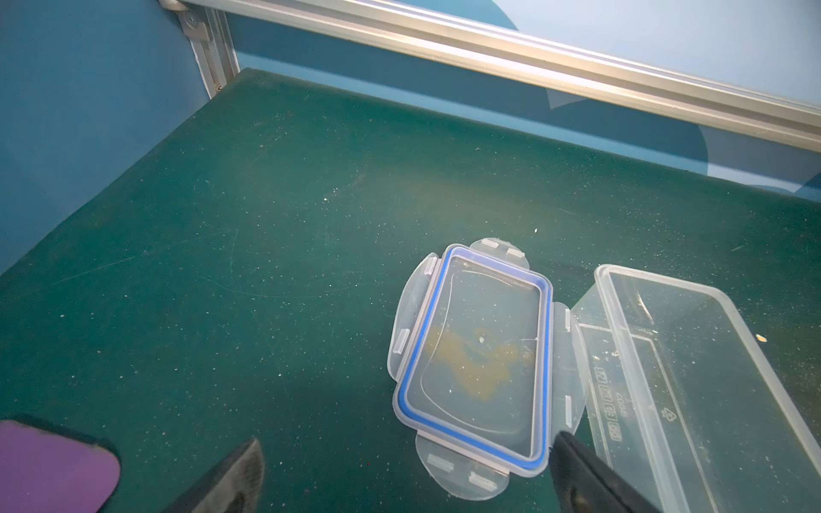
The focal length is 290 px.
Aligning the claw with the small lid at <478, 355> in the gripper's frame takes 0.046 m right and 0.038 m down.
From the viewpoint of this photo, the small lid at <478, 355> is 0.183 m away.
